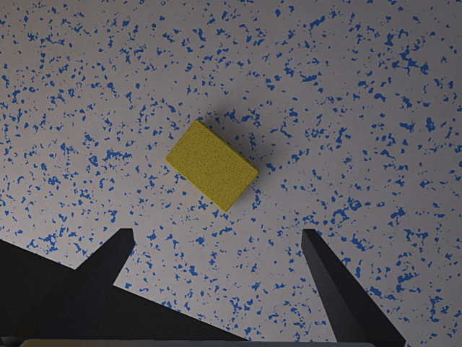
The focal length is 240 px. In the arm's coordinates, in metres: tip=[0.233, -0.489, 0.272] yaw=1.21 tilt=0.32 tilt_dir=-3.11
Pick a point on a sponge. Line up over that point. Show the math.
Sponge: at (211, 165)
Spot straight below the gripper: (244, 194)
Offset right in the picture ≈ -0.040 m
Offset up in the picture ≈ 0.041 m
Picture right, in the arm's axes = (cos(yaw), sin(yaw)) = (cos(1.21), sin(1.21)) = (0.353, 0.936)
Picture up, in the arm's axes = (-sin(yaw), cos(yaw)) = (-0.936, 0.353)
Move = offset right × picture right + offset up × picture up = -0.040 × (0.353, 0.936) + 0.041 × (-0.936, 0.353) = (-0.052, -0.023) m
New position = tip + move = (0.233, -0.489) + (-0.052, -0.023) = (0.181, -0.512) m
Length of the move = √((-0.052)² + (-0.023)²) = 0.057 m
Lined up before moving (within 0.02 m)? 0.057 ≥ 0.02, so no
